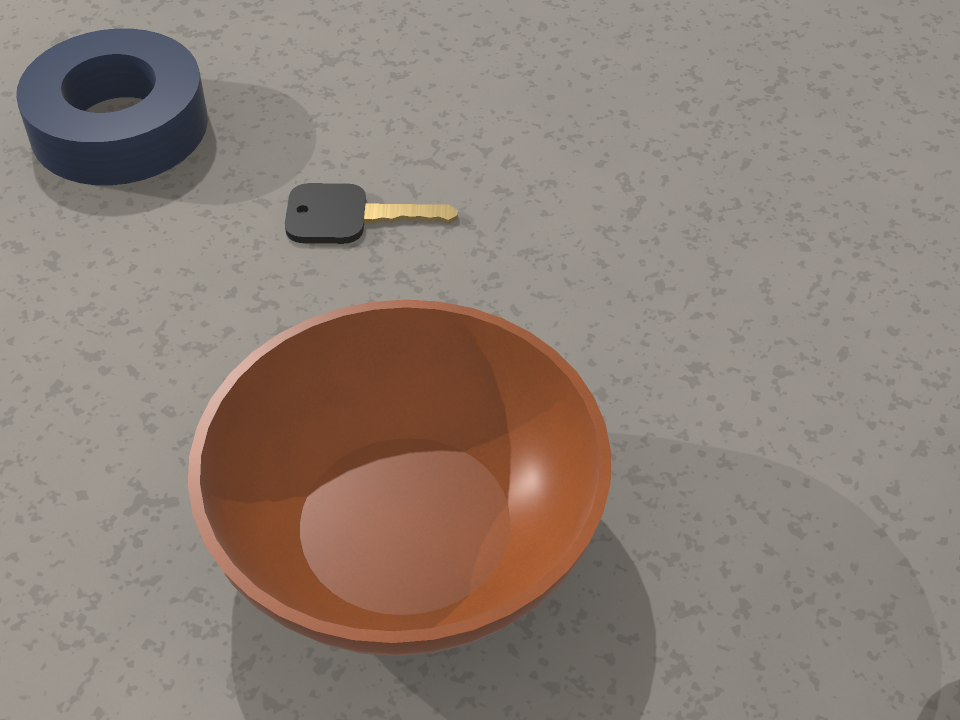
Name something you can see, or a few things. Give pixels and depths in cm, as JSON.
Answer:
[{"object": "bowl", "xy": [400, 476], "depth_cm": 38.0}]

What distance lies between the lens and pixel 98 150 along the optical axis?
451 mm

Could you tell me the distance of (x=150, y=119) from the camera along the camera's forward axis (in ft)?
1.495

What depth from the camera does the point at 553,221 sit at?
45.2cm

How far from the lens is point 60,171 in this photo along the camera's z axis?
463 mm

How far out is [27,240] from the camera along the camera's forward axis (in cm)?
44.5

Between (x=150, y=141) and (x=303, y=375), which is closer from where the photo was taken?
(x=303, y=375)

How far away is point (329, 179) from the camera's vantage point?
0.465 m

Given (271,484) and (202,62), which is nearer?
(271,484)

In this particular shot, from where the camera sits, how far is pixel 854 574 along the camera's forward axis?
365 mm

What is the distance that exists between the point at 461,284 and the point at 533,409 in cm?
7.1

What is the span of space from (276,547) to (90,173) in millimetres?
168

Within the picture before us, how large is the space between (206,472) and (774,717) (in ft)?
0.507

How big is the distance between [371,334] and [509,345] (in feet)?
0.129

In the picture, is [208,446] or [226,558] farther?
[208,446]

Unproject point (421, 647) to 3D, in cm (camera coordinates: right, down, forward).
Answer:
(-1.4, 6.7, 31.7)

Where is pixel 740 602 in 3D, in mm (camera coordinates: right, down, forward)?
(68, 64, 359)

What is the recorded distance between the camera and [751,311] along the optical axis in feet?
1.397
